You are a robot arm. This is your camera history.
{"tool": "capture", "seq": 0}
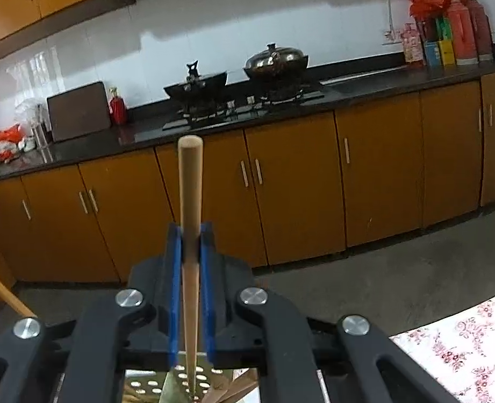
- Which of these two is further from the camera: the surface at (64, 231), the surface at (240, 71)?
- I'd go with the surface at (240, 71).
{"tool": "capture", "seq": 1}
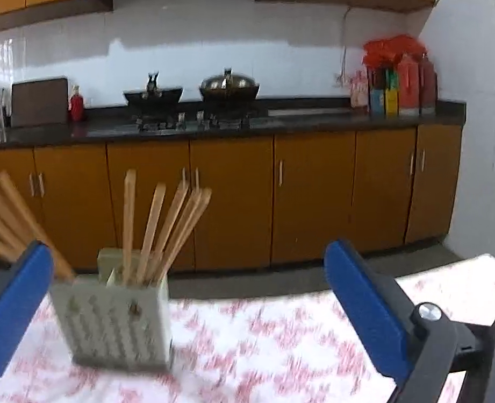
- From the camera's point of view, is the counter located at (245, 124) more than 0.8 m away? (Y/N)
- Y
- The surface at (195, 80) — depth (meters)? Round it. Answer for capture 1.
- The camera is 1.8 m from the surface at (195, 80).
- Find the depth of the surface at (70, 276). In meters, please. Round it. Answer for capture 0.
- It's 1.6 m away.
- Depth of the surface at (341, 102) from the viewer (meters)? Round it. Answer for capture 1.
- 2.0 m or so.
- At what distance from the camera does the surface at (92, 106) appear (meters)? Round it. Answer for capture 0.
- Somewhere near 1.7 m.
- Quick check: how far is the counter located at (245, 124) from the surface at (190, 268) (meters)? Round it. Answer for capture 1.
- Roughly 0.7 m.
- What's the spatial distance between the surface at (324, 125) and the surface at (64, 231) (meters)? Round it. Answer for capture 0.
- Estimated: 1.3 m.
